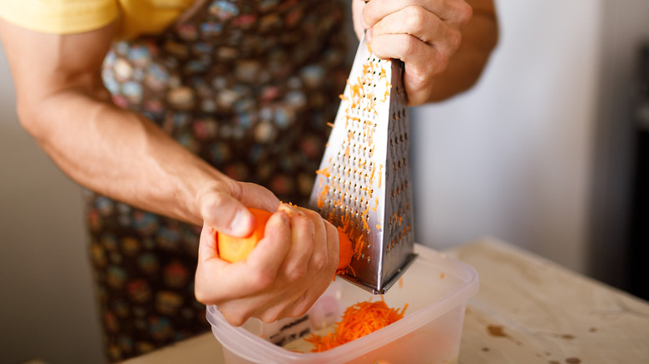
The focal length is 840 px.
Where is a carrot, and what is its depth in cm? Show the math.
Pixel: (250, 242)
Opposite edges: (215, 237), (350, 247)
Span in the image = sqrt((350 - 215)**2 + (247 - 237)**2) = 135 px
Physical span ~ 9.6 cm
Distance = focal length * physical span / span in the image = 840 * 9.6 / 135 = 59.7 cm
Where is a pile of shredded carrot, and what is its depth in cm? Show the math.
Pixel: (357, 324)
Opposite edges: (313, 344), (407, 304)
Span in the image = sqrt((407 - 313)**2 + (344 - 304)**2) = 102 px
Physical span ~ 8.4 cm
Distance = focal length * physical span / span in the image = 840 * 8.4 / 102 = 69.2 cm
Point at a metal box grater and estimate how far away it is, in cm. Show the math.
Pixel: (370, 174)
Opposite edges: (363, 39), (373, 291)
Span in the image = sqrt((373 - 363)**2 + (291 - 39)**2) = 252 px
Physical span ~ 20.5 cm
Distance = focal length * physical span / span in the image = 840 * 20.5 / 252 = 68.3 cm
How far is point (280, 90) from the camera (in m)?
1.022
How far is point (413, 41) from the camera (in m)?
0.655
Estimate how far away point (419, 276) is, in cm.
77.6
